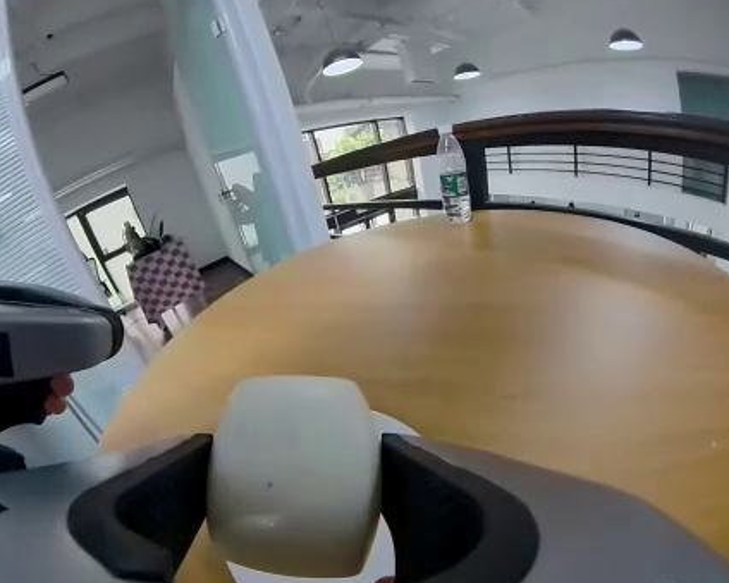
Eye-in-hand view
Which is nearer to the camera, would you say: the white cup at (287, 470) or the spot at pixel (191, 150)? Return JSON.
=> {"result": "white cup at (287, 470)"}
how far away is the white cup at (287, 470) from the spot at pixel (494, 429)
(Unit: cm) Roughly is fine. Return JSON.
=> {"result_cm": 17}
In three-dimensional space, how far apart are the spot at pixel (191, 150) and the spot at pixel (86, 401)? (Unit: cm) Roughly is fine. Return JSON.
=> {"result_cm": 327}
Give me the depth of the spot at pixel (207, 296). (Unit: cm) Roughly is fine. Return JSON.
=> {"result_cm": 267}
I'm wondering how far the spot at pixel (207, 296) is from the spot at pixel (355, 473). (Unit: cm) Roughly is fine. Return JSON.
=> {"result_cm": 318}
